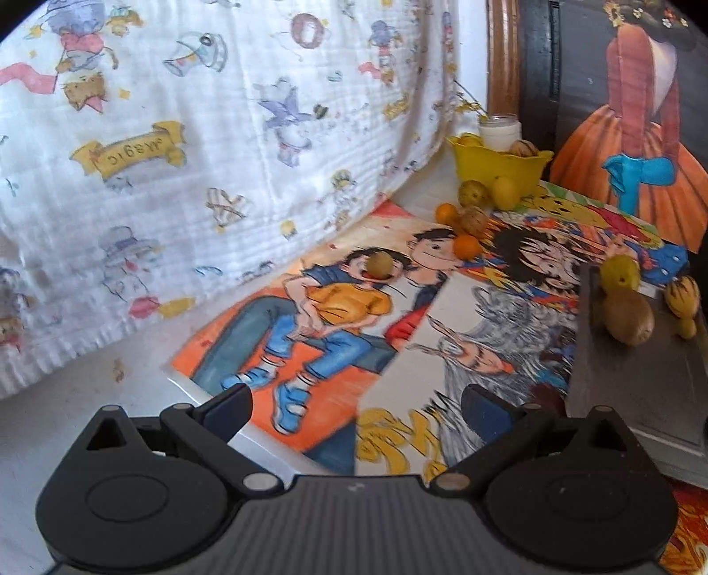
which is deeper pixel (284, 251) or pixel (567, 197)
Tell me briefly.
Looks like pixel (567, 197).

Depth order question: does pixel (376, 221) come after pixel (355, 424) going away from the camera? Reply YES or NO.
YES

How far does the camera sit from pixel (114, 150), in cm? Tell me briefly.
12.8 cm or so.

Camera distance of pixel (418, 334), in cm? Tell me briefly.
Roughly 26.3 cm from the viewpoint.

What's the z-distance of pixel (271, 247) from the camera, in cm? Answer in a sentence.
I'd estimate 25.8 cm.

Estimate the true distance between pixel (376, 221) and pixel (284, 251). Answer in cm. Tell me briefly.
About 19.4 cm.

